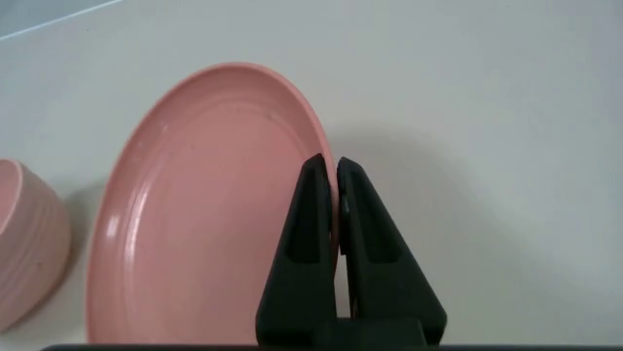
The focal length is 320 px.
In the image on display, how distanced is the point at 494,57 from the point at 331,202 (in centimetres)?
20.9

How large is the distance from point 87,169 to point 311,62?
0.860 feet

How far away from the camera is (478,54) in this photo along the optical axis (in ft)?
0.792

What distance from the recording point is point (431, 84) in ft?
0.793

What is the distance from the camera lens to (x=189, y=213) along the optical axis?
0.174 meters

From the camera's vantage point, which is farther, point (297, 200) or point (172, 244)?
point (172, 244)

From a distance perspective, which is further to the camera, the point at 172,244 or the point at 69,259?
the point at 69,259

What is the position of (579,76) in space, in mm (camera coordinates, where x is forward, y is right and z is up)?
(202, 175, 65)

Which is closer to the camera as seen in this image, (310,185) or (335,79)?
(310,185)

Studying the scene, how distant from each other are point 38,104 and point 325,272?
1.959 ft

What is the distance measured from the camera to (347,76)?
0.278 m

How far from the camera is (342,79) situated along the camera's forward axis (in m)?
0.278

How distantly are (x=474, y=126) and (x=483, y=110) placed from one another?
14mm

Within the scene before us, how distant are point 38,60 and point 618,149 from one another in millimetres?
817

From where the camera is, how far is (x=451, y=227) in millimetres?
181

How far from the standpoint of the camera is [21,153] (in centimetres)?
41.5

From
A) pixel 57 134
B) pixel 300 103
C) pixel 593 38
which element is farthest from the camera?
pixel 57 134

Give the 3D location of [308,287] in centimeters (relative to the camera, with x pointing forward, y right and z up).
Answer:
(7.1, 0.0, -2.4)

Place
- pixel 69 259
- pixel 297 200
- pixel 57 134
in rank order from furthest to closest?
1. pixel 57 134
2. pixel 69 259
3. pixel 297 200

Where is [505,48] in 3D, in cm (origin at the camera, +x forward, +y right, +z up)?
(23.5, 14.8, 9.7)

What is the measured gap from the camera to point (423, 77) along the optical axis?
24.8 cm

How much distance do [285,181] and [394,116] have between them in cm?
12.8

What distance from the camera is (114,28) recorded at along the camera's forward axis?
21.28 inches
